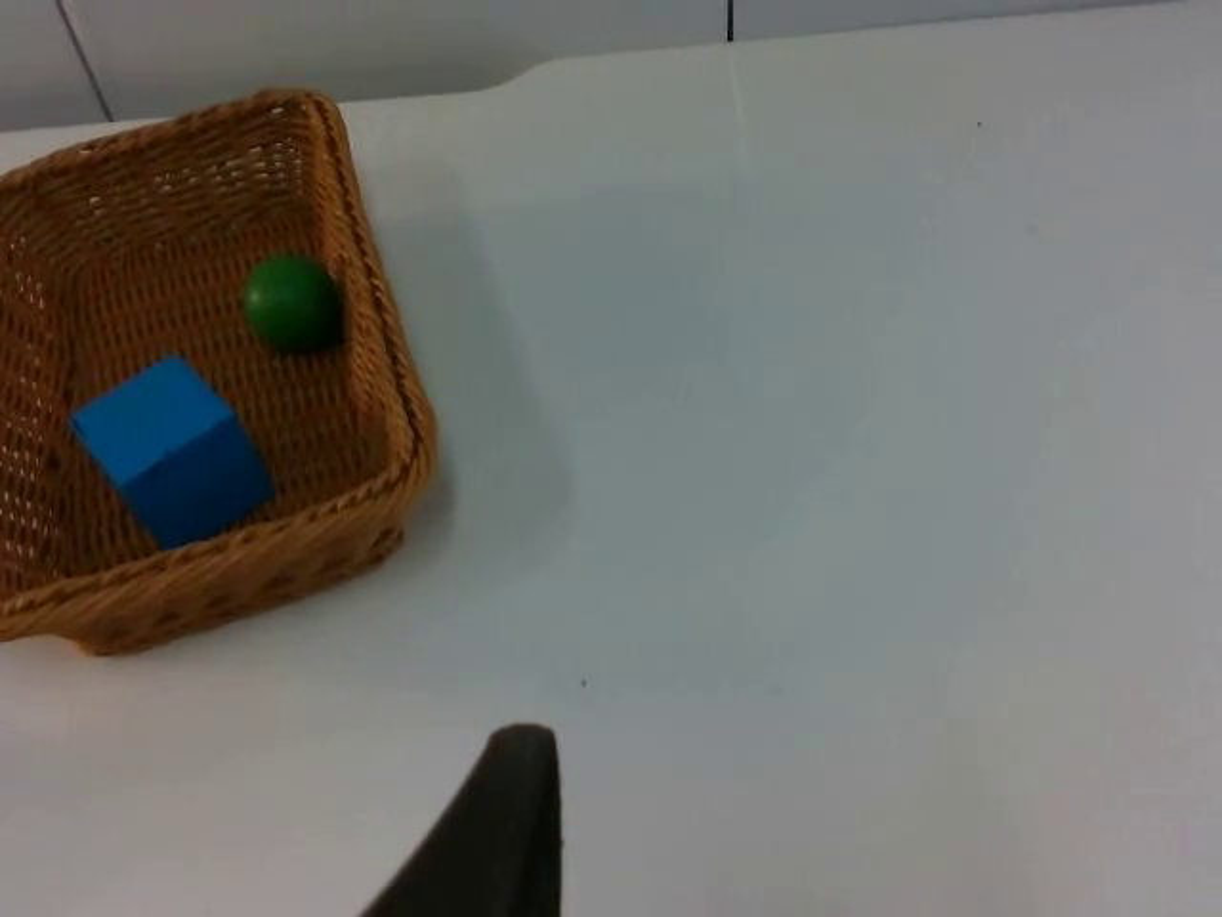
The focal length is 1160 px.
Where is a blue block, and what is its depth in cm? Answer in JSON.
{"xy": [167, 440], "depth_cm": 44.4}
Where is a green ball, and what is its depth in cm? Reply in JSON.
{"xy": [294, 310], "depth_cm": 52.7}
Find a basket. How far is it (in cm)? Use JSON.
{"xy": [134, 234], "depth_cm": 60.4}
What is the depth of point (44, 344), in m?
0.553
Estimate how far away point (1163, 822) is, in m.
0.386
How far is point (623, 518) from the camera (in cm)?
48.5
